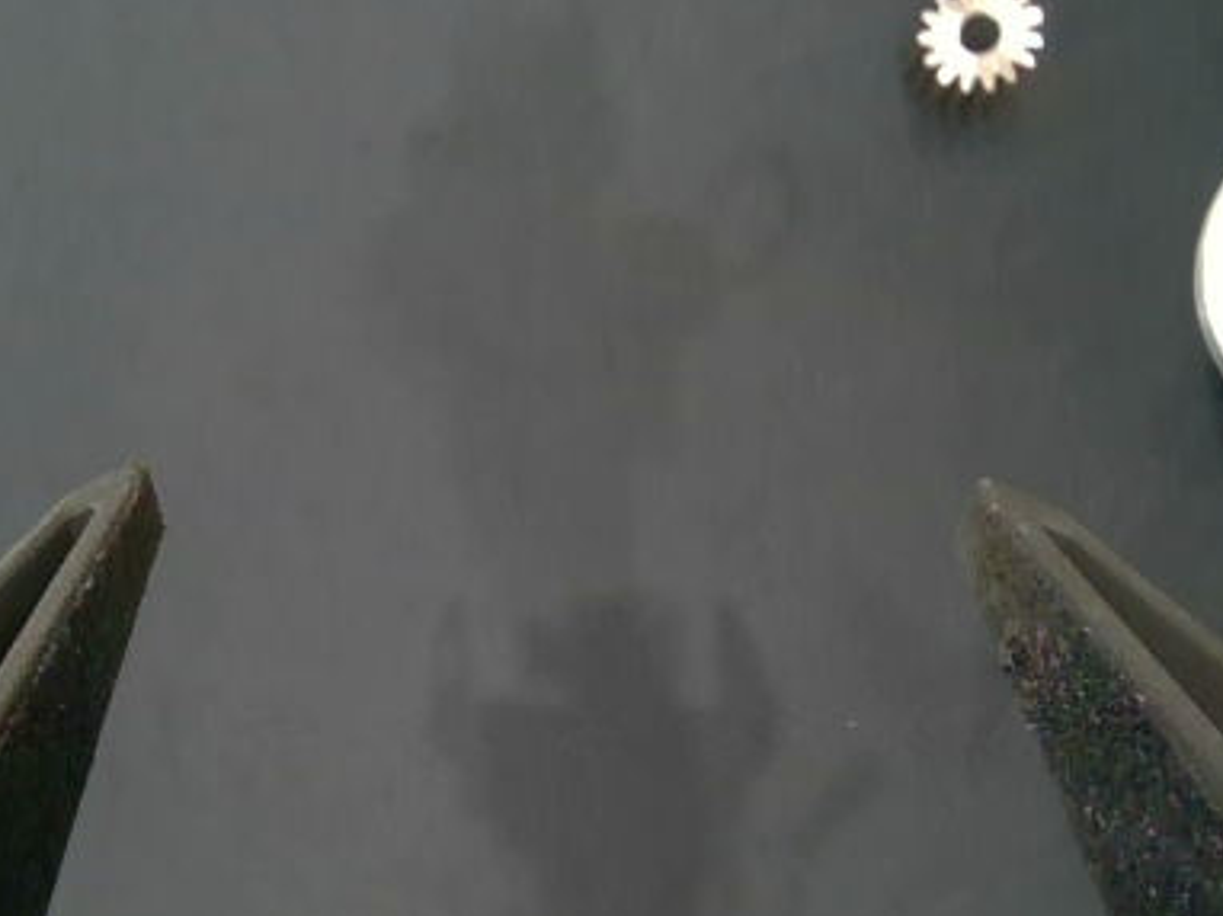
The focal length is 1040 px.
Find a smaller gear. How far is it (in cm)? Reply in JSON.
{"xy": [981, 27], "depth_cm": 37.9}
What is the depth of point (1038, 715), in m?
0.110
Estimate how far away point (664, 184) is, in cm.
41.4
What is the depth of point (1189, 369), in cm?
38.7
